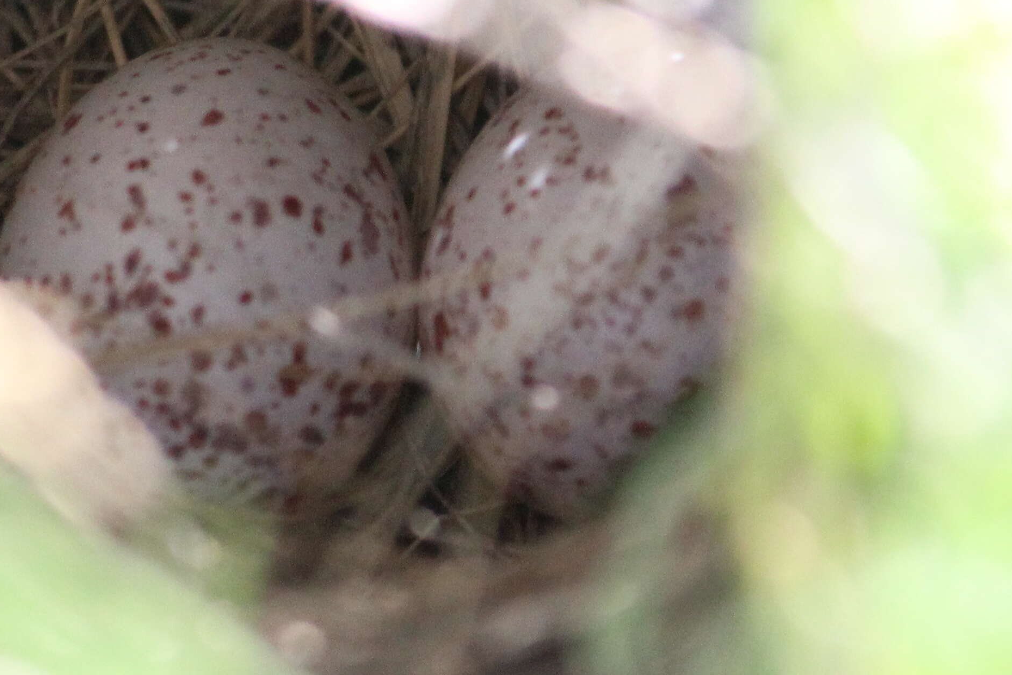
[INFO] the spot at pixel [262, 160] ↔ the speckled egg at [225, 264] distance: 0.4 cm.
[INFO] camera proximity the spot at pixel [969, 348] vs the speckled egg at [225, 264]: The spot at pixel [969, 348].
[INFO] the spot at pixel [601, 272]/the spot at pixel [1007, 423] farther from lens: The spot at pixel [601, 272].
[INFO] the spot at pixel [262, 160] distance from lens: 9.6 cm.
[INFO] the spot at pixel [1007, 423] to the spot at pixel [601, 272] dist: 3.7 cm.
